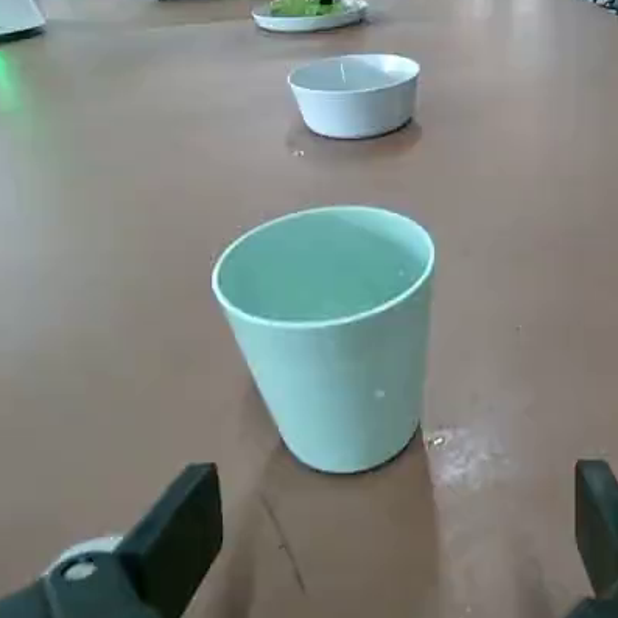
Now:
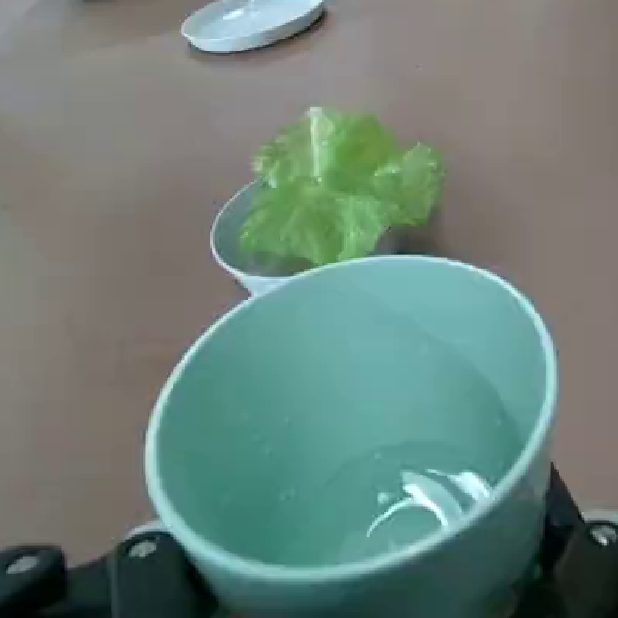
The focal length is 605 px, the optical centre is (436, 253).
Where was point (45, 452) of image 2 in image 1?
[155, 182]
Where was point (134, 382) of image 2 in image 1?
[218, 159]
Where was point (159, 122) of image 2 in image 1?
[231, 60]
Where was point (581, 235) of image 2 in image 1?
[536, 118]
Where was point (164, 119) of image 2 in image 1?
[234, 59]
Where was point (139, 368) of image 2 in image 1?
[221, 154]
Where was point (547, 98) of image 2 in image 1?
[525, 65]
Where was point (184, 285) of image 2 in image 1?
[253, 126]
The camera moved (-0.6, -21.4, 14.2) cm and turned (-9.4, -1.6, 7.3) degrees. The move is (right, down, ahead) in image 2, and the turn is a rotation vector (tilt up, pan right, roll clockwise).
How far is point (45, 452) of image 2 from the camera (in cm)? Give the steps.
In image 1: (155, 182)
Lens distortion: small
With the camera's turn undone = (155, 182) rotated by (9.4, 1.6, -7.3) degrees = (154, 117)
Disparity in y = 117 - 452 = -335 px
Pixels from centre = 117 - 253 = -136 px
Depth = (focal length * move down - pixels from centre * move ahead) / disparity = (605 * (-21.4) - (-136) * 14.2) / (-335) = (-12947 - (-1931.2)) / (-335) = -11015.8 / (-335) = 32.9 cm
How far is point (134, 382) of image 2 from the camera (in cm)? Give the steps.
In image 1: (218, 159)
Lens distortion: small
With the camera's turn undone = (218, 159) rotated by (9.4, 1.6, -7.3) degrees = (213, 84)
Disparity in y = 84 - 382 = -298 px
Pixels from centre = 84 - 253 = -169 px
Depth = (focal length * move down - pixels from centre * move ahead) / disparity = (605 * (-21.4) - (-169) * 14.2) / (-298) = (-12947 - (-2399.8)) / (-298) = -10547.2 / (-298) = 35.4 cm
